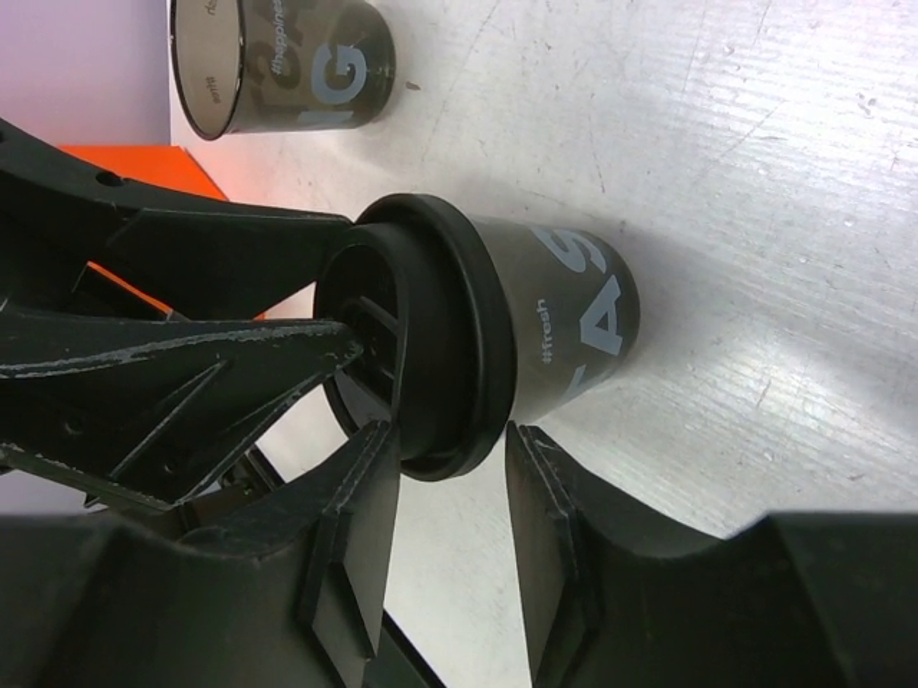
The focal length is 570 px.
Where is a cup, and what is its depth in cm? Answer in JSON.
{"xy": [260, 65], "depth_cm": 24.0}
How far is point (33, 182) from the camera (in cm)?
16.0
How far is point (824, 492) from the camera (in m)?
0.181
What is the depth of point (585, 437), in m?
0.250
